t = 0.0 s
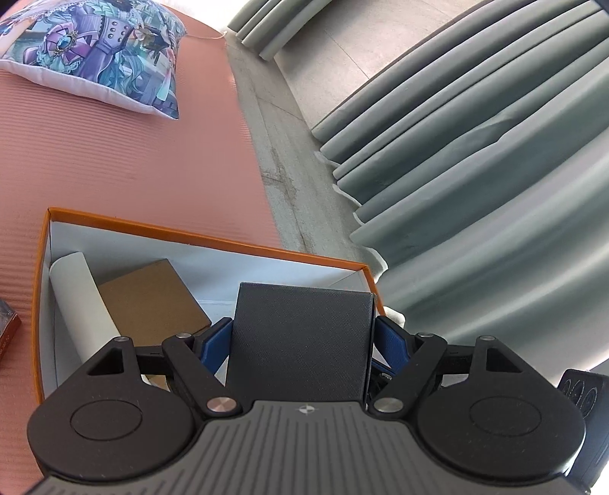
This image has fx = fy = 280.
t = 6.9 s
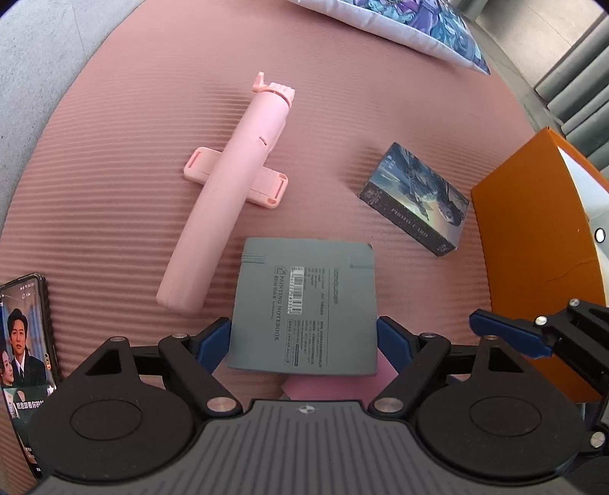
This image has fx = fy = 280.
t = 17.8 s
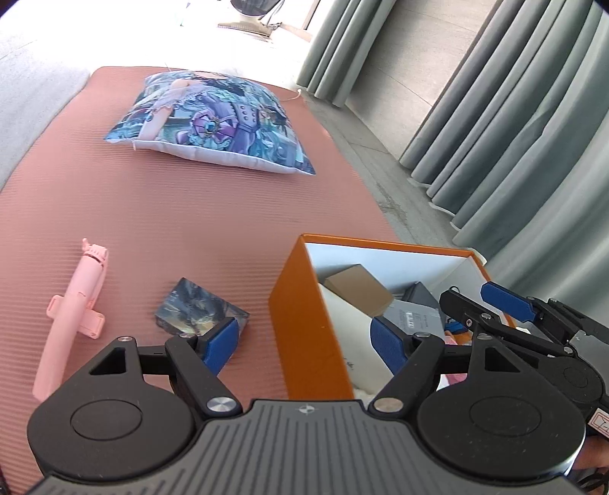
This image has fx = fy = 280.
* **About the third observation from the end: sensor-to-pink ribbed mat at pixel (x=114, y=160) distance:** 266 mm
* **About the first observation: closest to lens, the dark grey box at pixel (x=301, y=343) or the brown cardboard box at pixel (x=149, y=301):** the dark grey box
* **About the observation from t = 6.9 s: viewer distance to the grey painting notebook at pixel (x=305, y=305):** 139 mm
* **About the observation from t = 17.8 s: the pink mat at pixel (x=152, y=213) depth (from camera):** 355 mm
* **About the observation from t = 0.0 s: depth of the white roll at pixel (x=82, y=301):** 133 mm
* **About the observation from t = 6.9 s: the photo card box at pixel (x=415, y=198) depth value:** 203 mm
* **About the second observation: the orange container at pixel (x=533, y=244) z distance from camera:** 175 mm
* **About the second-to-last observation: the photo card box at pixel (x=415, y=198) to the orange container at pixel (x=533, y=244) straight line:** 110 mm
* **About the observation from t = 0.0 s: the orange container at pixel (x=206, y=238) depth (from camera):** 174 mm
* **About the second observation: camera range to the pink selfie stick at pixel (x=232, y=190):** 159 mm
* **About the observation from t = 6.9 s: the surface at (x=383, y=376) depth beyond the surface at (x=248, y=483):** 109 mm
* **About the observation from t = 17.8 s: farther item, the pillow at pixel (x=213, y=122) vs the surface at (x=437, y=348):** the pillow at pixel (x=213, y=122)
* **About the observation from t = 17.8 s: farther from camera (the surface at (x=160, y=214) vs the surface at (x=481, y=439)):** the surface at (x=160, y=214)
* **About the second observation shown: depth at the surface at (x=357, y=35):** 320 mm
